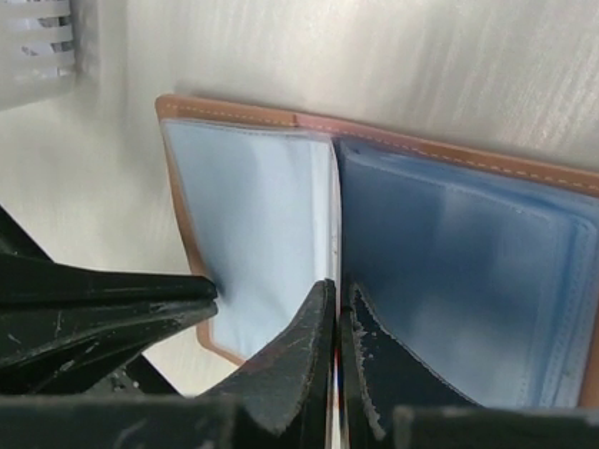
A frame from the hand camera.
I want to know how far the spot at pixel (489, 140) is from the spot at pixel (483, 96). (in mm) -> ~10 mm
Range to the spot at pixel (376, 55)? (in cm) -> I'd say 14 cm.
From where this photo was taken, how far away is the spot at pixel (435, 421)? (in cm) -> Roughly 3 cm from the viewpoint.
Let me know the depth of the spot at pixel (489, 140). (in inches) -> 5 in from the camera.
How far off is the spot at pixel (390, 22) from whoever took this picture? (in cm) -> The camera is 13 cm from the spot at pixel (390, 22).
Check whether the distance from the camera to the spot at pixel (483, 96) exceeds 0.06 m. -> Yes
